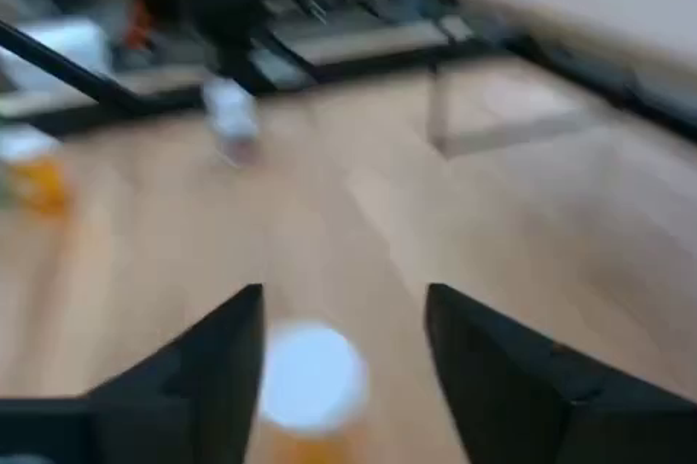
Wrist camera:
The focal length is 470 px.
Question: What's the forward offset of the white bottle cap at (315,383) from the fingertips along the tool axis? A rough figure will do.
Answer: 2 inches

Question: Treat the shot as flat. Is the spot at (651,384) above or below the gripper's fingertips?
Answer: below

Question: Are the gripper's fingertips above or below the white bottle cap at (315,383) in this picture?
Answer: above

